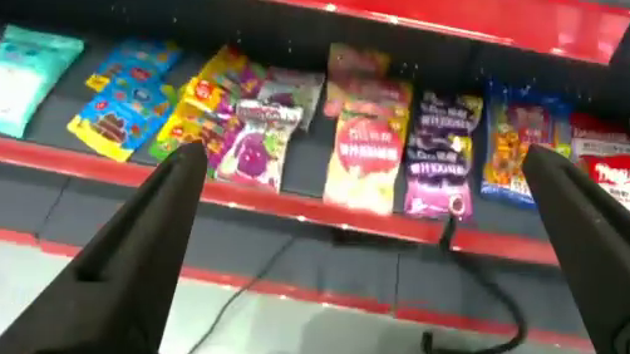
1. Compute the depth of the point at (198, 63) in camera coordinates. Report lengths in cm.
77.6
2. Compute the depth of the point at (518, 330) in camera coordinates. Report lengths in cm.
98.8
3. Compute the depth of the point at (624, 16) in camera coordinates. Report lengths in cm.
28.7
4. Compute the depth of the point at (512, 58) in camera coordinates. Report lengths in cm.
71.0
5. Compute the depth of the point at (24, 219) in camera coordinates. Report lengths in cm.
103.7
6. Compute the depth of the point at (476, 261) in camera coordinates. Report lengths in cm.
104.3
